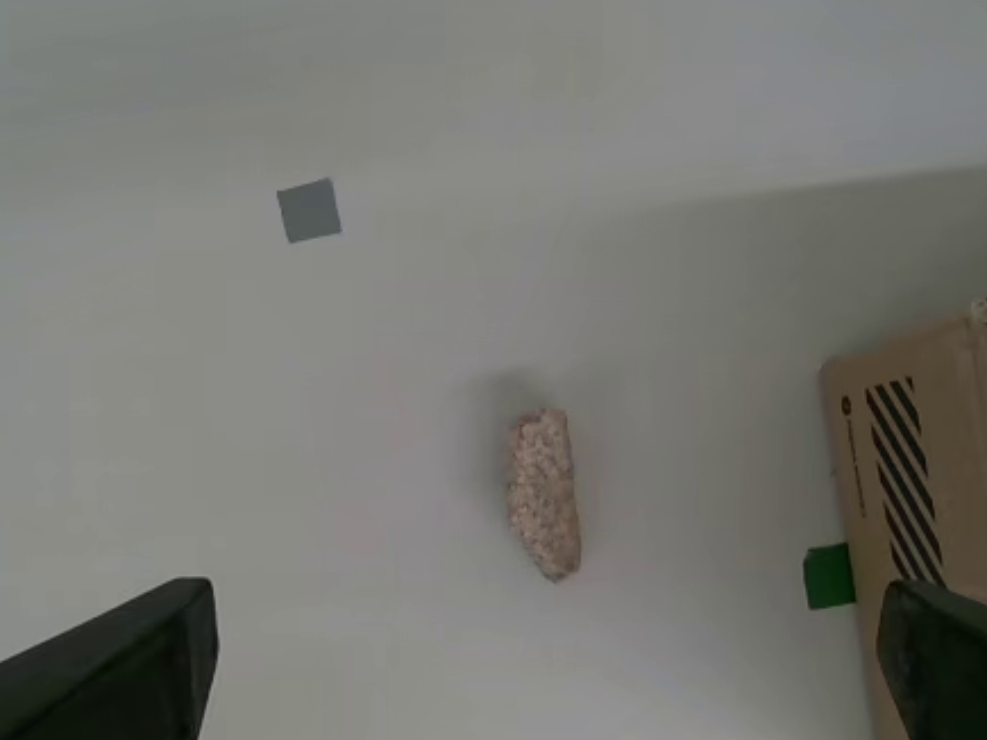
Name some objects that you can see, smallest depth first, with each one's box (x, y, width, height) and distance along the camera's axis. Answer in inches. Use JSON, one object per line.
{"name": "green block", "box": [803, 543, 52, 68], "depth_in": 14.4}
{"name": "gray square", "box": [277, 179, 66, 64], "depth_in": 14.5}

